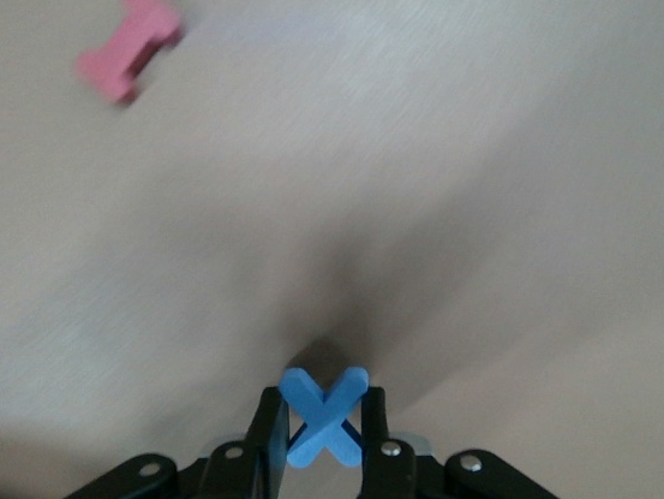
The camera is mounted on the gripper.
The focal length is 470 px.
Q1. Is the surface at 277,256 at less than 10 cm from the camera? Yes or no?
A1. no

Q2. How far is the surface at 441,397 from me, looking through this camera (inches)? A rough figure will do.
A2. ~7 in

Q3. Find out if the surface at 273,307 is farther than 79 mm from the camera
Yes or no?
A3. yes

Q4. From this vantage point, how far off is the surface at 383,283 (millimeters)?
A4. ~157 mm

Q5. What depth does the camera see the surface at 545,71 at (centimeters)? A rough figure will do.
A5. ~14 cm

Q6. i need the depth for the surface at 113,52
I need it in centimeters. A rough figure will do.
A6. ~14 cm

